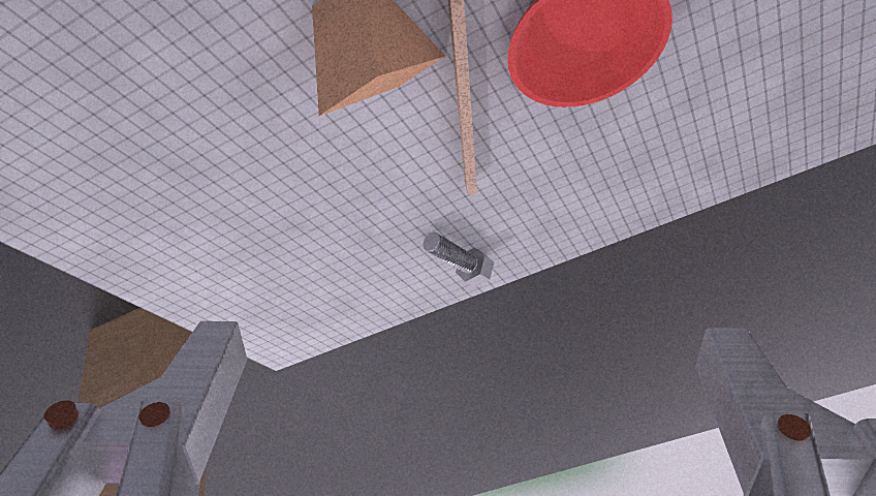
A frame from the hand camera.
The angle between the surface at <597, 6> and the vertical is 90°.
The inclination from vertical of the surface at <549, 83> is 35°.
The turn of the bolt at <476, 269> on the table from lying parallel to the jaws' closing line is 53°.
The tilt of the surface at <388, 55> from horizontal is 90°.
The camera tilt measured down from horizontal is 34°.
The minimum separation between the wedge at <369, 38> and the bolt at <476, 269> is 17.1 cm.
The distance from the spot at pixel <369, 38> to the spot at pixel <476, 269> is 32.3 cm.
